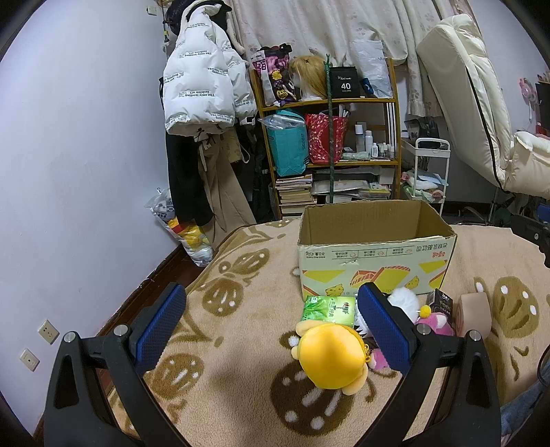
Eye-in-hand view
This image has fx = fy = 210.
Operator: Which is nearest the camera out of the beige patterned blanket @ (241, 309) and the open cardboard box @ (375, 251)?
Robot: the open cardboard box
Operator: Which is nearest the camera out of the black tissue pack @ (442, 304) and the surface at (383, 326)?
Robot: the surface at (383, 326)
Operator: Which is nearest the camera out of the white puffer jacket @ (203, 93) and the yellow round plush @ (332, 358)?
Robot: the yellow round plush
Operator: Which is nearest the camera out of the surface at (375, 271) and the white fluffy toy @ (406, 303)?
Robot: the white fluffy toy @ (406, 303)
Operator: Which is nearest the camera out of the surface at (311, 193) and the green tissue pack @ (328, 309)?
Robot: the green tissue pack @ (328, 309)
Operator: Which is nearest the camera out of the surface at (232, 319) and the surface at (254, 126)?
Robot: the surface at (232, 319)
